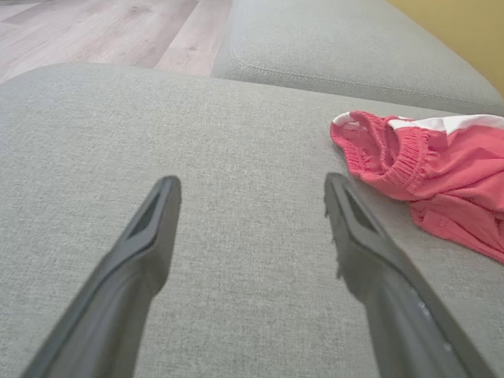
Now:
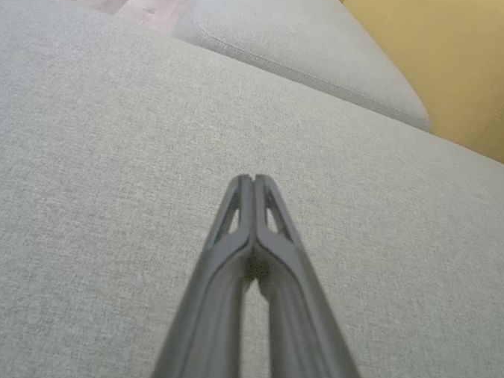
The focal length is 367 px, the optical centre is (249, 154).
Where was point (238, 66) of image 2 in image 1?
[278, 94]
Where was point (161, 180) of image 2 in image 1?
[208, 244]
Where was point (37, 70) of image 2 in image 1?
[77, 145]
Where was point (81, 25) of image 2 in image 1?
[117, 87]
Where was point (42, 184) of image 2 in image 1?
[87, 270]
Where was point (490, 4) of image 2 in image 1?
out of view
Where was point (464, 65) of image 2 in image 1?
out of view
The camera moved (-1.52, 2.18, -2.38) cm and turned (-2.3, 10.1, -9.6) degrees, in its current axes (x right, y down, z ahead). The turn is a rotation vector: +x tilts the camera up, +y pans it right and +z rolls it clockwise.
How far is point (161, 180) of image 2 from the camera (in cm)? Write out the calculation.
In image 1: (208, 244)
Lens distortion: small
Corrected for the turn = (208, 244) rotated by (2.3, -10.1, 9.6) degrees = (128, 218)
Parallax in y = 218 - 180 = 38 px
Pixels from centre = 218 - 154 = 64 px
Depth = (focal length * move down - pixels from centre * move ahead) / parallax = (367 * 2.18 - 64 * (-2.38)) / 38 = (800.06 - (-152.32)) / 38 = 952.38 / 38 = 25.1 cm
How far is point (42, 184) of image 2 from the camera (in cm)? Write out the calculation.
In image 1: (87, 270)
Lens distortion: small
Corrected for the turn = (87, 270) rotated by (2.3, -10.1, 9.6) degrees = (-13, 228)
Parallax in x = -13 - 42 = -55 px
Pixels from centre = -13 - 249 = -262 px
Depth = (focal length * move right - pixels from centre * move ahead) / parallax = (367 * (-1.52) - (-262) * (-2.38)) / (-55) = (-557.84 - 623.56) / (-55) = -1181.4 / (-55) = 21.5 cm
